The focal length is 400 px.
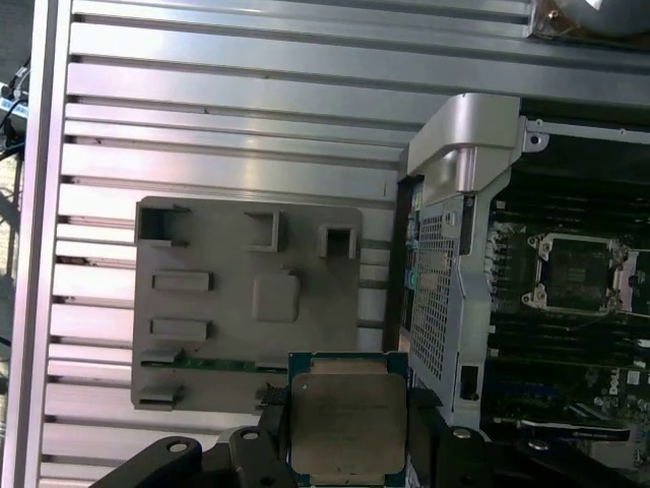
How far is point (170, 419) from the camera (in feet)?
1.309

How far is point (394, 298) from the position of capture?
1.263 feet

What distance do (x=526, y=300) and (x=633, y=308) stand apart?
0.349ft

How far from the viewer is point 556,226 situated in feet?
1.257

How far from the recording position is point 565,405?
350 mm

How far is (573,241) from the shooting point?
1.256ft

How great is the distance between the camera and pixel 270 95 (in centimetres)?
39.6

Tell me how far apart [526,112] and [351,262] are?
0.681ft

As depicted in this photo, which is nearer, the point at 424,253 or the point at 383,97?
the point at 424,253

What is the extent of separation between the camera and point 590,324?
1.263 ft

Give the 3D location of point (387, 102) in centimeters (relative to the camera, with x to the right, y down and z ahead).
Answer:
(6.4, -14.7, 39.8)

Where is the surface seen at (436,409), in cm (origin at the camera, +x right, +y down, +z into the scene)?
(3.8, 5.3, 13.4)

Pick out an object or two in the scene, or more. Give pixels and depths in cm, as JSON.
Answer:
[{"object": "cpu", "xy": [348, 426], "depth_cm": 14.8}, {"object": "grey plastic tray", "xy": [245, 305], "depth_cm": 39.2}, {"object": "black socket", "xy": [574, 271], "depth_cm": 38.4}]

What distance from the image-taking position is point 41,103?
39.0 centimetres

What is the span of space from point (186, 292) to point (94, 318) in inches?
3.90

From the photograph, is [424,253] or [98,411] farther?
[98,411]

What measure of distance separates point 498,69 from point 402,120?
110mm
